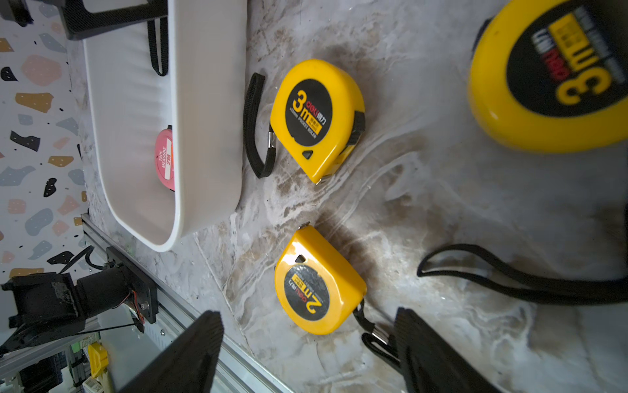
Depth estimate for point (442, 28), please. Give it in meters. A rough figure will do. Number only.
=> 0.11
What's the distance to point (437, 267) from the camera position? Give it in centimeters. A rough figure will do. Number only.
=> 12
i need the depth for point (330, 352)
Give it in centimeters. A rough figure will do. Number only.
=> 18
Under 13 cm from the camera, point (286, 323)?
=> no
